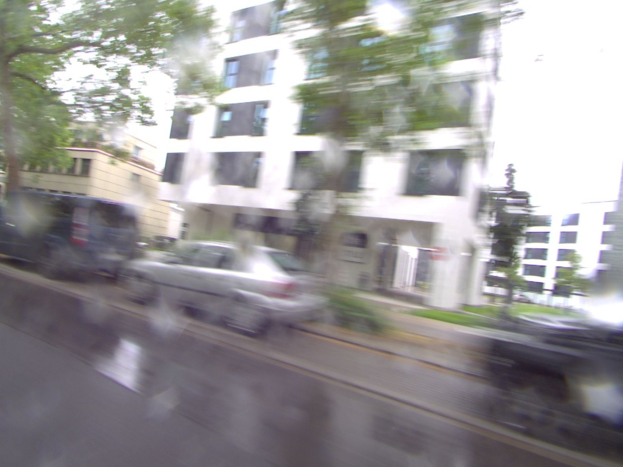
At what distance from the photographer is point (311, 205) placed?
17348 mm

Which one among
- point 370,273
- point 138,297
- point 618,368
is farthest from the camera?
point 370,273

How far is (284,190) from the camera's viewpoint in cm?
2173

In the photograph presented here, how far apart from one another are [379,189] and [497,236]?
22.8 feet

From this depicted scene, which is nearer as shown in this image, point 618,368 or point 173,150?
point 618,368

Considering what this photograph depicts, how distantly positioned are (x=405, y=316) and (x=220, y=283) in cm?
748

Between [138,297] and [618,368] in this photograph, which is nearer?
[618,368]

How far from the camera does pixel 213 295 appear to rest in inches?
255

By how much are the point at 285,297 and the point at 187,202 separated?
830 inches

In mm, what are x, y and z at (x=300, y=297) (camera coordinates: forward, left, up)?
(6495, 199, -1056)

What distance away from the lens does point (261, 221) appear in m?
26.0

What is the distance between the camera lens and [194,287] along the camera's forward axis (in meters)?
6.70

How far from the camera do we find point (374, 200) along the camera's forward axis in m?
19.2

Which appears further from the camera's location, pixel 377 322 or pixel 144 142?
pixel 144 142

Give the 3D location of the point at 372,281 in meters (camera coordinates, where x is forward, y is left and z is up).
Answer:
(21.77, -3.38, -2.59)

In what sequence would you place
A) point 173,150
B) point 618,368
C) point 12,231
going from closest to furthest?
point 618,368 → point 12,231 → point 173,150

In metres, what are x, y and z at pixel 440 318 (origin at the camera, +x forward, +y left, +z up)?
(12.68, -4.19, -2.66)

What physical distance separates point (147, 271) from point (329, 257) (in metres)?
3.91

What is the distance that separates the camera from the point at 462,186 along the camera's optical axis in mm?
17552

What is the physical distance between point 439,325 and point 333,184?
5.42 meters

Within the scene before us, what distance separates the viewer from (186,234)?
29.0m

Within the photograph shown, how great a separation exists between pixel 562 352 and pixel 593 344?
0.28 m

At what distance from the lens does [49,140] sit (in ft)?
80.0
